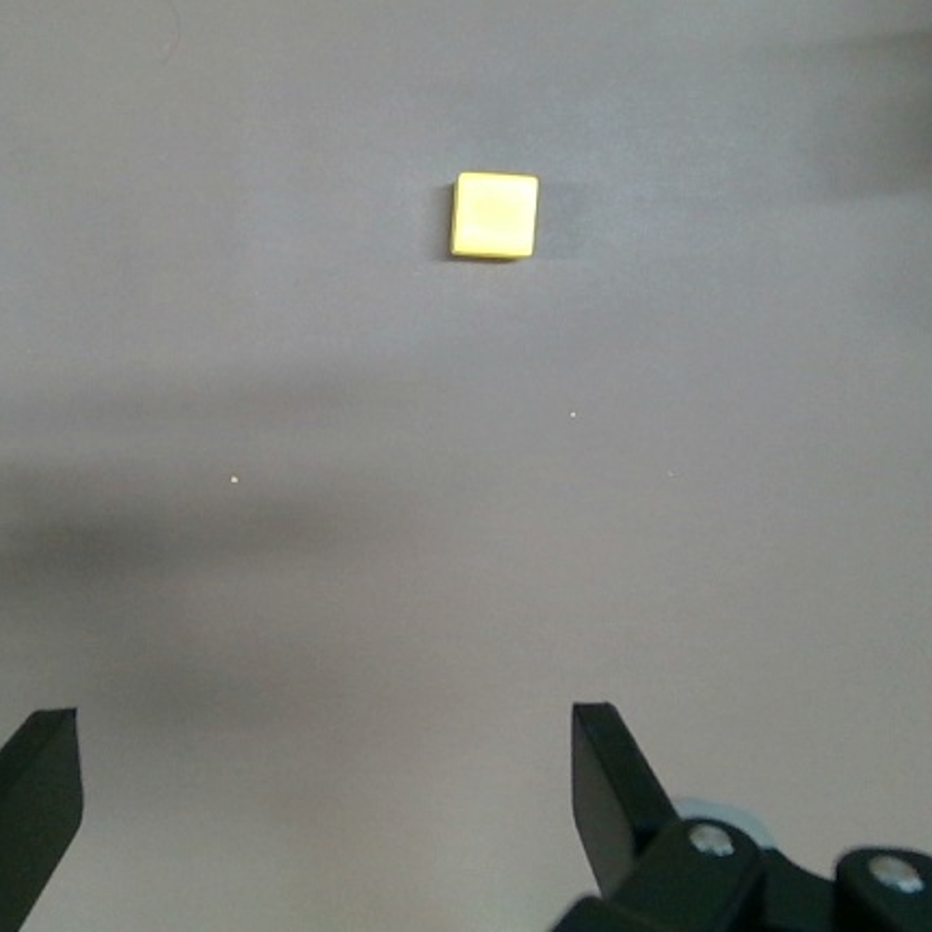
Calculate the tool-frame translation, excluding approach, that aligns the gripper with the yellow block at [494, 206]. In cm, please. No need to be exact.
right 9 cm and up 15 cm
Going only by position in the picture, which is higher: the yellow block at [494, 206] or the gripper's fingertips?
the yellow block at [494, 206]
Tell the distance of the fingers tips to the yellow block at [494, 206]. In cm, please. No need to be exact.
approx 42 cm
